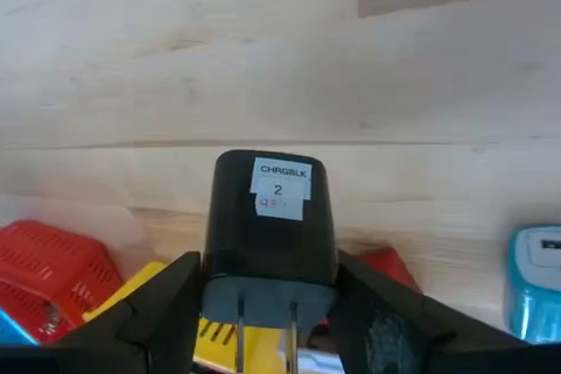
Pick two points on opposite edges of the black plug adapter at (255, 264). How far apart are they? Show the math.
True span ≈ 3.0 cm
Edge pixels: (205, 260), (336, 271)
Span in the image = √((336 − 205)² + (271 − 260)²) = 131 px
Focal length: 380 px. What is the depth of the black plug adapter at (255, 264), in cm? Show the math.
Distance = focal length × true span ÷ span in the image = 380 × 3.0 ÷ 131 = 8.7 cm
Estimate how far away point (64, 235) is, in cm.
29.2
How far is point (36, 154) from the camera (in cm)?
23.7
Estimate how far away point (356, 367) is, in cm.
8.3
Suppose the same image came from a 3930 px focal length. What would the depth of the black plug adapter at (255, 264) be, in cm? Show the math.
Distance = focal length × true span ÷ span in the image = 3930 × 3.0 ÷ 131 = 90.0 cm
